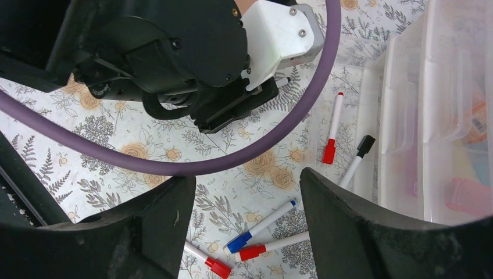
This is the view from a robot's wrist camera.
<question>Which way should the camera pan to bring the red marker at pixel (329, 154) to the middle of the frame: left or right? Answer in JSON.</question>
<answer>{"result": "right"}</answer>
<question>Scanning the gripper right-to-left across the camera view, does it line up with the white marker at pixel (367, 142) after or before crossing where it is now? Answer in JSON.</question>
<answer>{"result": "before"}</answer>
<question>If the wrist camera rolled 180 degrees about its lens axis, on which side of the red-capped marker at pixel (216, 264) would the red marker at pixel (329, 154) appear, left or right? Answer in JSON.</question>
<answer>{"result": "left"}</answer>
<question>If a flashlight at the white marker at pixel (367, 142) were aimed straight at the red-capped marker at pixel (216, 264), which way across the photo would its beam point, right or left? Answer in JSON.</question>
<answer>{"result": "left"}</answer>
